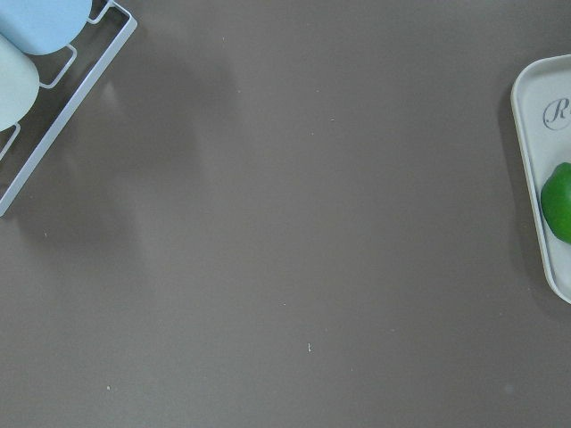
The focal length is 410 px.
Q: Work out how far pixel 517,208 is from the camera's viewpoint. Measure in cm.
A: Around 37.2 centimeters.
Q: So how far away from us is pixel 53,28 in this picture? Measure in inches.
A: Somewhere near 11.7 inches.
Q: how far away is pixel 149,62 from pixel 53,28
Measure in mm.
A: Just about 101 millimeters.
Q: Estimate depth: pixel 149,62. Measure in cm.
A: Approximately 39.0 centimeters.
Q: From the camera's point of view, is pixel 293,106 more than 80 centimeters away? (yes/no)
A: no
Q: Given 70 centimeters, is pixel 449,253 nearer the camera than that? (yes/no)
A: yes
